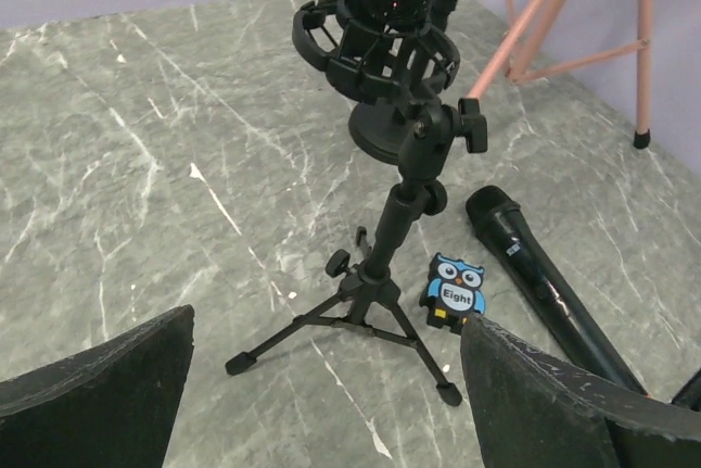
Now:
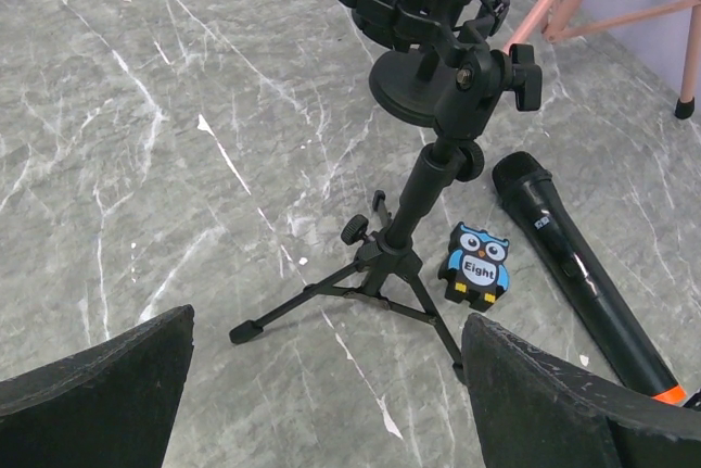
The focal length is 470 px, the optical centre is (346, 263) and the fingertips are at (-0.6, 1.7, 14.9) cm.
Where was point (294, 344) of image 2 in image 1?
[287, 373]
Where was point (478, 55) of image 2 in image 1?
[429, 110]
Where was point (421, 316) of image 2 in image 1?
[403, 341]
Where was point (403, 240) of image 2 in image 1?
[381, 271]
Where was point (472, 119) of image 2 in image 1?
[430, 162]
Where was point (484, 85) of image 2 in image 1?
[437, 134]
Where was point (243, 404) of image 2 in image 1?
[240, 432]
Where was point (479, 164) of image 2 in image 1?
[443, 200]
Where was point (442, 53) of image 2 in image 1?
[401, 108]
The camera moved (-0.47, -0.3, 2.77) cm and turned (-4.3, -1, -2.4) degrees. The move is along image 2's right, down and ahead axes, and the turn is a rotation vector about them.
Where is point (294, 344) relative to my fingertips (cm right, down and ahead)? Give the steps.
In image 1: (287, 373)
Lens distortion: small
With the camera's turn undone = (287, 373) rotated by (4.3, 1, 2.4) degrees = (292, 334)
Disparity in y = 334 - 344 = -10 px
Pixels from centre = 334 - 263 = 71 px
Depth = (focal length * move down - pixels from centre * move ahead) / disparity = (470 * (-0.3) - 71 * 2.77) / (-10) = (-141 - 196.67) / (-10) = -337.67 / (-10) = 33.8 cm
Right of the camera = (x - centre x) * depth / focal length = (294 - 346) * 33.8 / 470 = -3.7 cm
Down from the camera = (y - centre y) * depth / focal length = (344 - 263) * 33.8 / 470 = 5.8 cm
Offset = (right, down, depth) - fingertips = (-3.7, 5.8, 33.8) - (-0.6, 1.7, 14.9) = (-3.1, 4.1, 18.9) cm
Is that point where the fingertips would close? no
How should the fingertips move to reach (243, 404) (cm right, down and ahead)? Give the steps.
In image 1: (240, 432)
Lens distortion: small
With the camera's turn undone = (240, 432) rotated by (4.3, 1, 2.4) degrees = (245, 388)
Disparity in y = 388 - 404 = -16 px
Pixels from centre = 388 - 263 = 125 px
Depth = (focal length * move down - pixels from centre * move ahead) / disparity = (470 * (-0.3) - 125 * 2.77) / (-16) = (-141 - 346.25) / (-16) = -487.25 / (-16) = 30.5 cm
Right of the camera = (x - centre x) * depth / focal length = (243 - 346) * 30.5 / 470 = -6.7 cm
Down from the camera = (y - centre y) * depth / focal length = (404 - 263) * 30.5 / 470 = 9.2 cm
Offset = (right, down, depth) - fingertips = (-6.7, 9.2, 30.5) - (-0.6, 1.7, 14.9) = (-6.1, 7.5, 15.6) cm
Is that point where the fingertips would close? no
